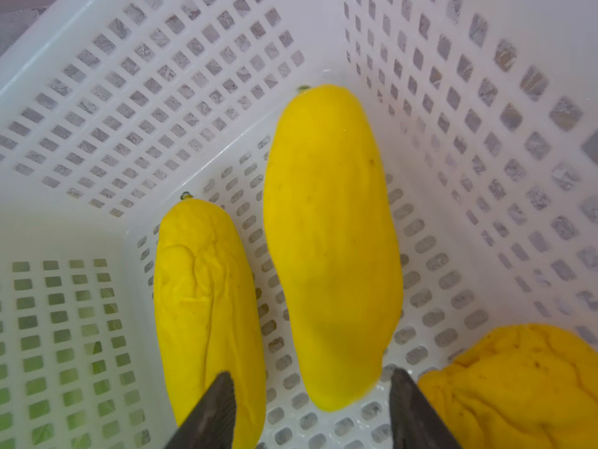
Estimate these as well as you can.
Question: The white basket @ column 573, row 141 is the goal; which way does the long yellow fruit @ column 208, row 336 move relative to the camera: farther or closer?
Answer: closer

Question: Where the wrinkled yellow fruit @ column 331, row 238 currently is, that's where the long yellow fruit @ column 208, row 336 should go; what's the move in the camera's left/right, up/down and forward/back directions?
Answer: 2.1 in right / 1.8 in up / 1.1 in back

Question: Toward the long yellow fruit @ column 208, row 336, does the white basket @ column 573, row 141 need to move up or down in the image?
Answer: down

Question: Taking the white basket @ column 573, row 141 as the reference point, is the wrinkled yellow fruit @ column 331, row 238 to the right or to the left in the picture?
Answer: left

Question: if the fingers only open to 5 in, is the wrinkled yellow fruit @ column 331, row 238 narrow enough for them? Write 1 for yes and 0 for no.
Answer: 1

